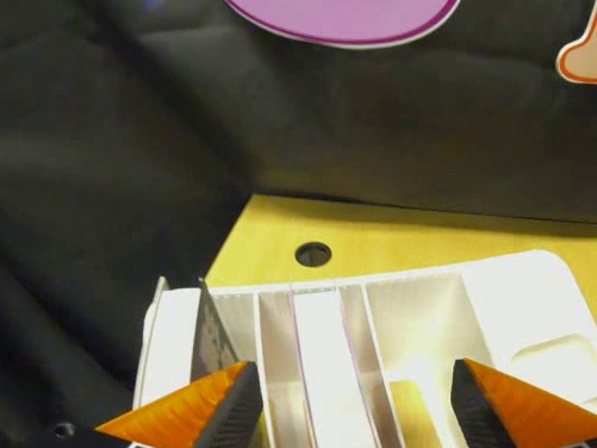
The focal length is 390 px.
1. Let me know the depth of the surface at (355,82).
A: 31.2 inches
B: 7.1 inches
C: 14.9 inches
C
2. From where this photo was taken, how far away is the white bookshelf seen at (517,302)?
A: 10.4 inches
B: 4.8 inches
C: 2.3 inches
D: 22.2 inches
A
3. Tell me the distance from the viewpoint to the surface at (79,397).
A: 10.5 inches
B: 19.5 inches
B
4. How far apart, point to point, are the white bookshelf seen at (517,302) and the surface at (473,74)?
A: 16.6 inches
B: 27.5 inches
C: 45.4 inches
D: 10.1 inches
D
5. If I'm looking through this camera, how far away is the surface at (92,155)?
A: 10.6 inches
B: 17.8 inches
B
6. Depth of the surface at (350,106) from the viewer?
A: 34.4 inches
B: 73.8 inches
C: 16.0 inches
C
